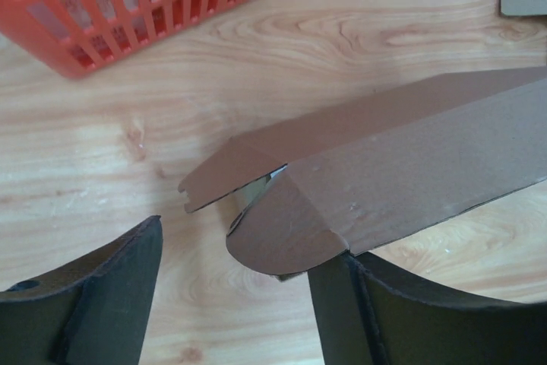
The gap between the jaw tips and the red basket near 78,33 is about 0.142m.
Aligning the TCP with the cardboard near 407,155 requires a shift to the right.
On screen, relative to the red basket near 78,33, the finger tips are lower.
